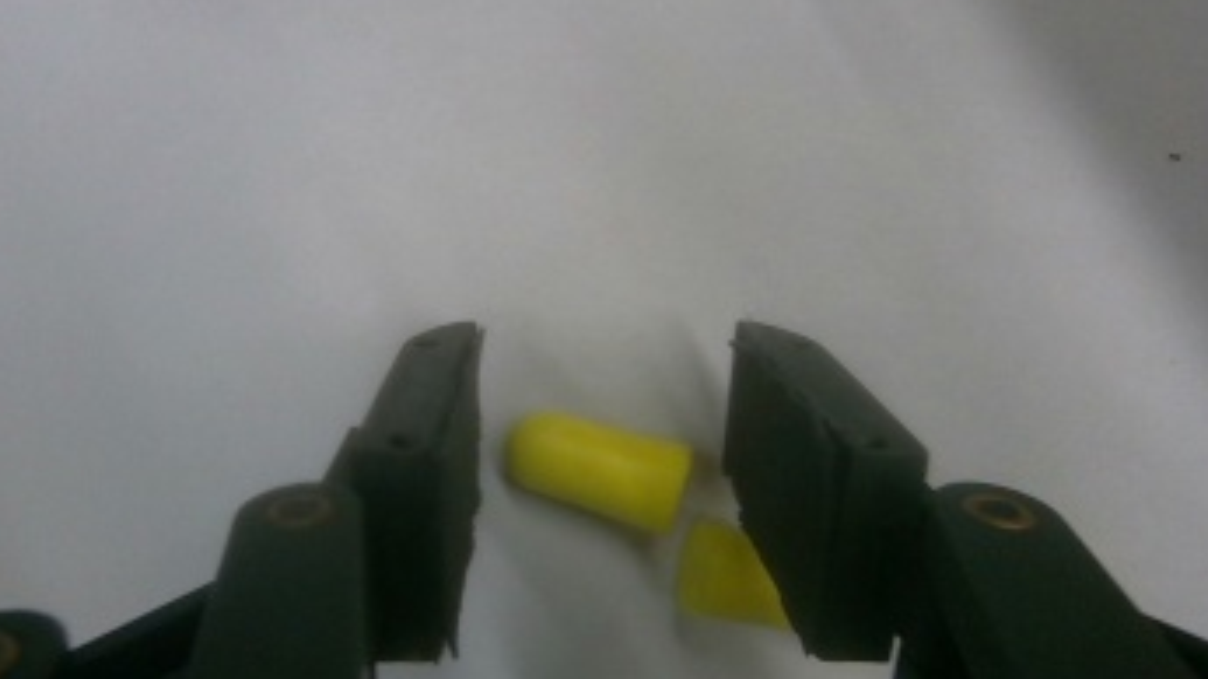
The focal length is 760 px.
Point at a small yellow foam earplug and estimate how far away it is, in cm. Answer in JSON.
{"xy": [607, 470], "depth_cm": 10.2}
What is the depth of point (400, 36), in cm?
12.3
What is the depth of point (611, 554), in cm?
11.1
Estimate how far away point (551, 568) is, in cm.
11.1
